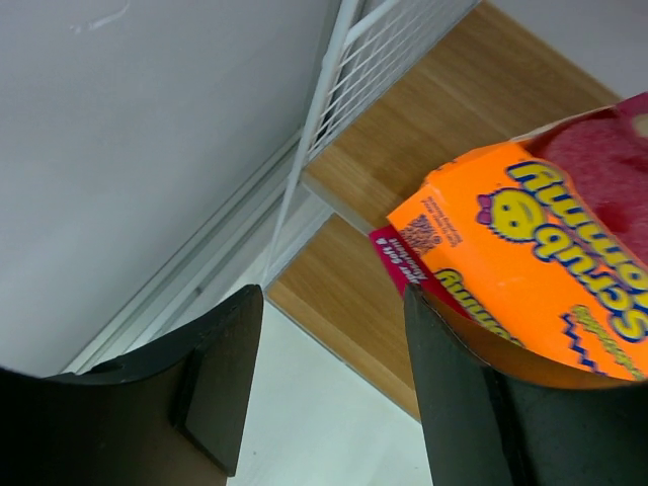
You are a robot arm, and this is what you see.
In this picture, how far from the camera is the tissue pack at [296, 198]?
tissue pack not found
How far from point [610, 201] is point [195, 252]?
36.7 cm
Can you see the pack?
yes
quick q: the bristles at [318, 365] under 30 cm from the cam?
bristles not visible
